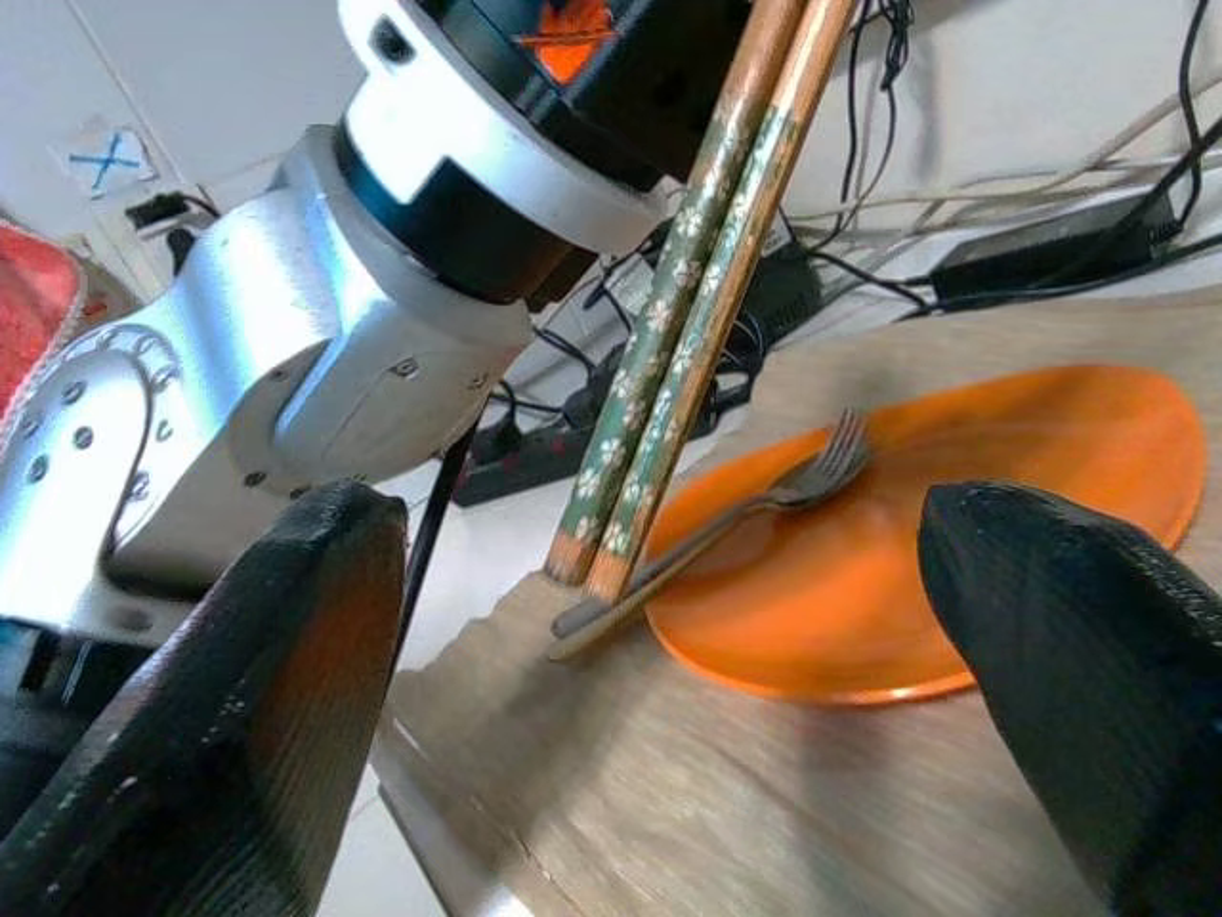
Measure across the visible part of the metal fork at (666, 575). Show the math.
Physical size ≈ 19.5 cm
Endpoints: (551, 658), (866, 433)
Apparent size = sqrt((866 - 551)^2 + (658 - 433)^2) = 387 px
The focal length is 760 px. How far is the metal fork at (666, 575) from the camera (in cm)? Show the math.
Distance = focal length * physical size / apparent size = 760 * 19.5 / 387 = 38.3 cm
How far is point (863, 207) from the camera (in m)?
0.651
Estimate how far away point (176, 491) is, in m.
0.154
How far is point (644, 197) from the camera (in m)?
0.138
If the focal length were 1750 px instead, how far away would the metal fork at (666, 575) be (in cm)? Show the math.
Distance = focal length * physical size / apparent size = 1750 * 19.5 / 387 = 88.2 cm
